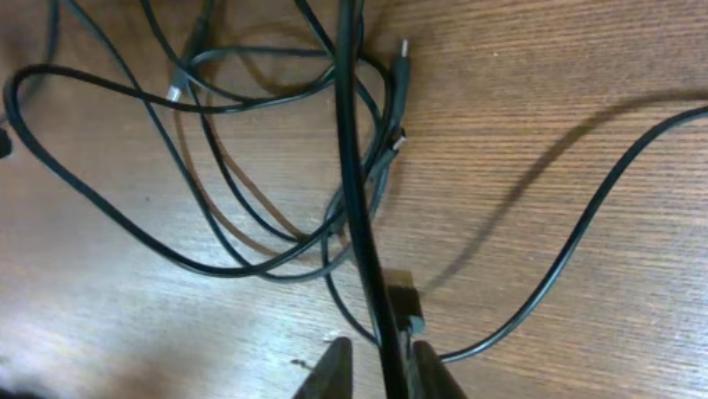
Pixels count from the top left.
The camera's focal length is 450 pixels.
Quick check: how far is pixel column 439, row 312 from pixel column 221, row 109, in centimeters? Approx. 15.1 cm
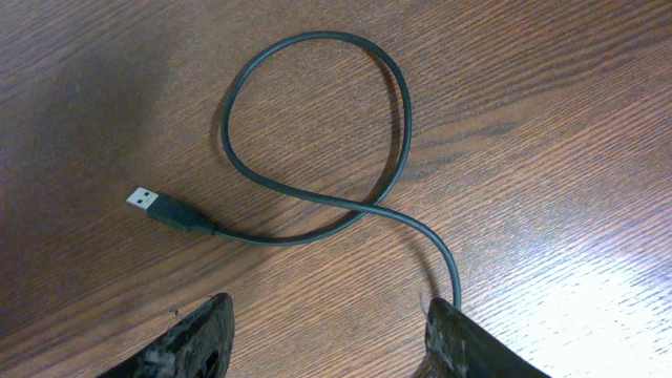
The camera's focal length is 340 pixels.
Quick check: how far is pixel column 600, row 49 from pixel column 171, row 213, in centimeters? Approx. 25.7 cm
